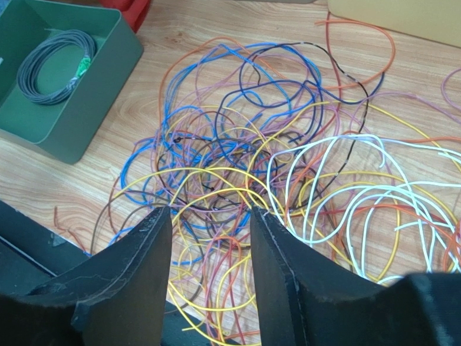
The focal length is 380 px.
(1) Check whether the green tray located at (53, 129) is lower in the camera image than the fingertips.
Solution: no
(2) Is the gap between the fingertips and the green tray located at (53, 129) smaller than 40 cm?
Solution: yes
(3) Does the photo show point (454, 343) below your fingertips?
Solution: yes
